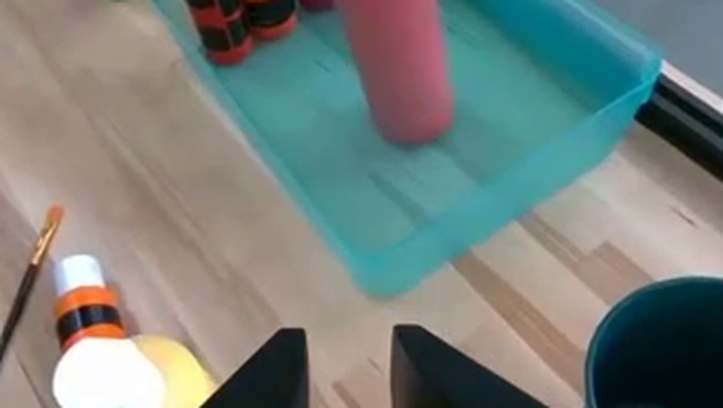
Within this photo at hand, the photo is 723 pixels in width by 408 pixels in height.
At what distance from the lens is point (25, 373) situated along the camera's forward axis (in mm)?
380

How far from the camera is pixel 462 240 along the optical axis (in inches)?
14.91

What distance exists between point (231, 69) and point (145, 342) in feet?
0.94

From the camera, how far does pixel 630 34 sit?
15.16 inches

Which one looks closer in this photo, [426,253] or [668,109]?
[426,253]

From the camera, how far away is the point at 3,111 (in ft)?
1.60

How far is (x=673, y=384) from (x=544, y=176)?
0.384 feet

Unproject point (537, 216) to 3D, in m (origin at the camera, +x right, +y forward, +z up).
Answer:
(0.095, 0.401, -0.007)

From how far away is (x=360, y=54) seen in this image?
1.234 ft

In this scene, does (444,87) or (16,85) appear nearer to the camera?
(444,87)

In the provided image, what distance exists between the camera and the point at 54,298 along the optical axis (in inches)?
15.91

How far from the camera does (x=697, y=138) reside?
402 mm

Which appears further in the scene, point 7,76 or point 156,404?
point 7,76

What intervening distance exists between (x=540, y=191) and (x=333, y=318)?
0.13m

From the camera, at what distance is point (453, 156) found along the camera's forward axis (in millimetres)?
428

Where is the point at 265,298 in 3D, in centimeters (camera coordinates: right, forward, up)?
(-5.4, 39.1, -5.2)

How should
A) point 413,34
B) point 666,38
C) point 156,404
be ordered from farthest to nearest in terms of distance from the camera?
1. point 666,38
2. point 413,34
3. point 156,404

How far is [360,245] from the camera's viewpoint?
0.40 meters

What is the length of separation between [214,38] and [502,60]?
0.18 meters

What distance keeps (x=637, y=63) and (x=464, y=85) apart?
105 millimetres

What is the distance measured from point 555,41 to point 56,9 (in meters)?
0.37

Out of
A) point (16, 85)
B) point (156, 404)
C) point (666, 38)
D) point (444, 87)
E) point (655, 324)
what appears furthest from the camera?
point (666, 38)

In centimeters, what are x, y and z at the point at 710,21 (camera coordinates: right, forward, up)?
(70.4, 153.9, 37.0)
